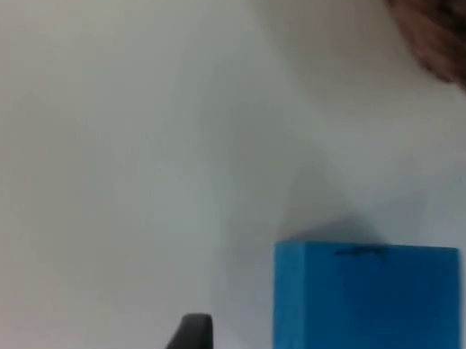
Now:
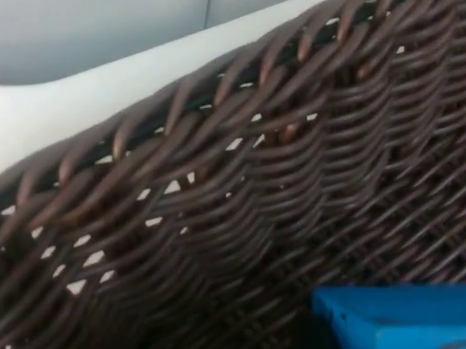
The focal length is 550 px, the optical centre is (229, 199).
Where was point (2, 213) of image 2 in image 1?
out of view
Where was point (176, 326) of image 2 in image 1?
out of view
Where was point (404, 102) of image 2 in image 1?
out of view
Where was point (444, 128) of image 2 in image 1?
out of view
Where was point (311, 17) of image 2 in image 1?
out of view
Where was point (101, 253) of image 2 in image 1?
out of view
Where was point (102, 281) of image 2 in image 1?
out of view
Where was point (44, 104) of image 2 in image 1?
out of view
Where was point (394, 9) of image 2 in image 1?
out of view
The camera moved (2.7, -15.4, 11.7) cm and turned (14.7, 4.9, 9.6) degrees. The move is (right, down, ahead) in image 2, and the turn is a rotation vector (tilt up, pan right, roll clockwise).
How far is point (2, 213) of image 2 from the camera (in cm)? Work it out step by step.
In image 1: out of view, so can't triangulate
Depth ~ 10.1 cm
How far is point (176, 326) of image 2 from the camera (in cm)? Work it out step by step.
In image 1: out of view, so can't triangulate
Depth ~ 15.0 cm
